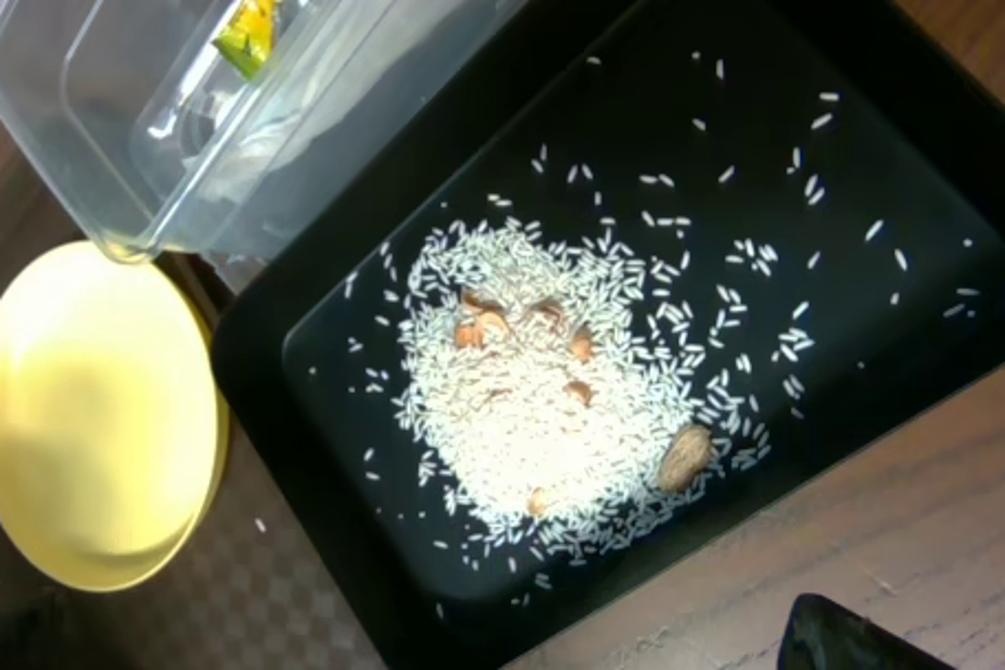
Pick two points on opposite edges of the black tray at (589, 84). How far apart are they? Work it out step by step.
Real span: about 27.9 cm
Edge pixels: (275, 480), (956, 68)
Apparent span = sqrt((956 - 275)^2 + (480 - 68)^2) = 796 px
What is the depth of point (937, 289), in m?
0.236
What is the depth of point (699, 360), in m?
0.268
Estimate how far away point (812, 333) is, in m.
0.252
